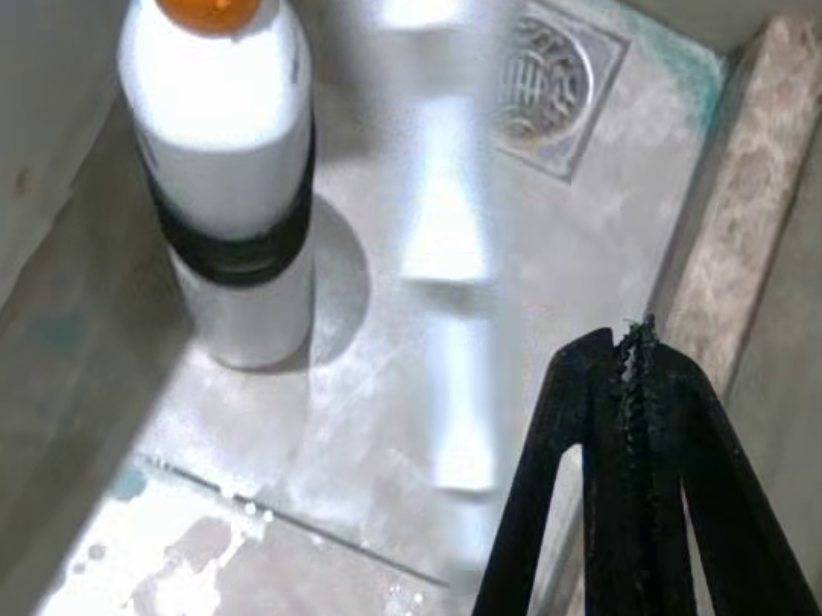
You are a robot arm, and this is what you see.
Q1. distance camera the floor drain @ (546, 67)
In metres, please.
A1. 0.587 m.

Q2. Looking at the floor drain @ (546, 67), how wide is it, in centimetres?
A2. It measures about 5.4 cm.

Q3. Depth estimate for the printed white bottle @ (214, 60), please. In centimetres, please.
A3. Estimated at 28.1 cm.

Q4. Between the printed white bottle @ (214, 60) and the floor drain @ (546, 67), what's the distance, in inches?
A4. approx 13.4 in

